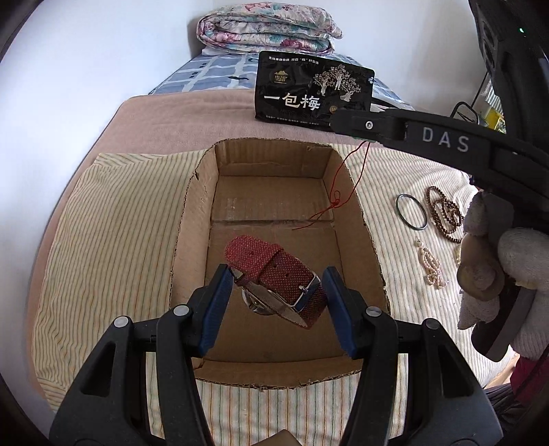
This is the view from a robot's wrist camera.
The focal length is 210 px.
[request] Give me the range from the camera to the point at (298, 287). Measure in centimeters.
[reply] 9.7
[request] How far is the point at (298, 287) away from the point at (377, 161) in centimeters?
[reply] 35.6
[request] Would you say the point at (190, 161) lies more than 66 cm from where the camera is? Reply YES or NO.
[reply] NO.
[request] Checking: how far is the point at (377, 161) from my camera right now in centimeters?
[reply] 36.6
